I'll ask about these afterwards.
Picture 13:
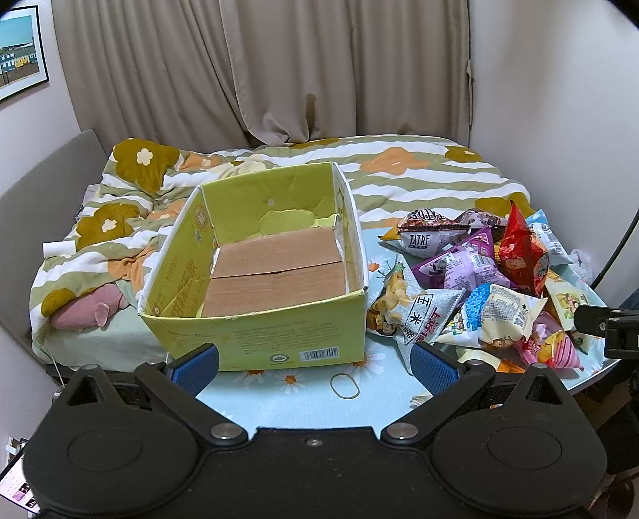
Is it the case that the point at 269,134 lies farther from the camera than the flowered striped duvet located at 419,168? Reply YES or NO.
YES
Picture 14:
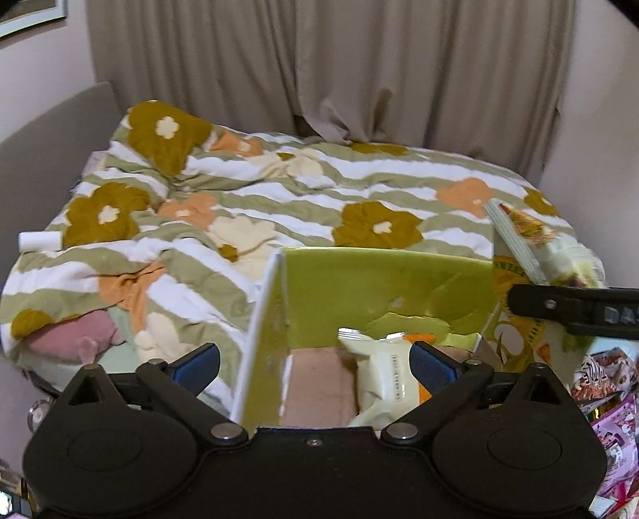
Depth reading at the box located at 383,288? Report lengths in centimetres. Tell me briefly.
28.4 centimeters from the camera.
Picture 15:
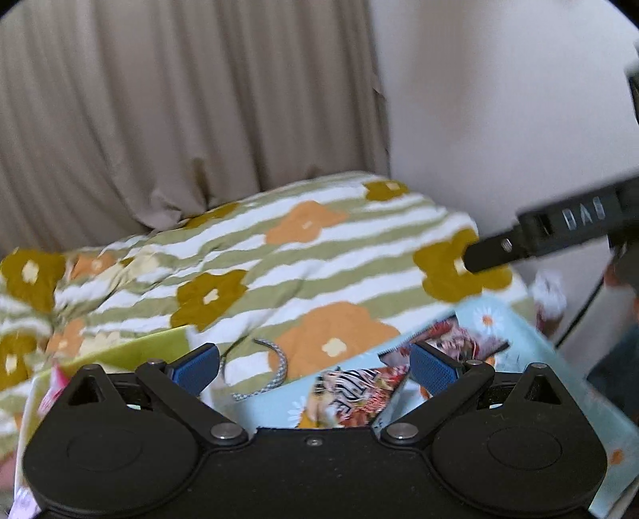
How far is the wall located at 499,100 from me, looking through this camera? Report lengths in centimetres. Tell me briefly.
Around 66.2 centimeters.
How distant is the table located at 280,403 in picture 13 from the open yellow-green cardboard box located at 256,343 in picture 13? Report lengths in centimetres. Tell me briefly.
Straight line: 9.0 centimeters.
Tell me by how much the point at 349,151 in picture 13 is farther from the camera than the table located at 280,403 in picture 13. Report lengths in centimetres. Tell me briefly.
85.7 centimeters, approximately.
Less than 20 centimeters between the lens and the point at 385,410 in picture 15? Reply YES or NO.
NO
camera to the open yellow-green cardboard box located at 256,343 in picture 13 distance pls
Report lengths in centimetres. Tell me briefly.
About 29.8 centimeters from the camera.
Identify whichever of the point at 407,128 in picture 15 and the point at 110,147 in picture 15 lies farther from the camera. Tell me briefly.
The point at 407,128 in picture 15, by depth.
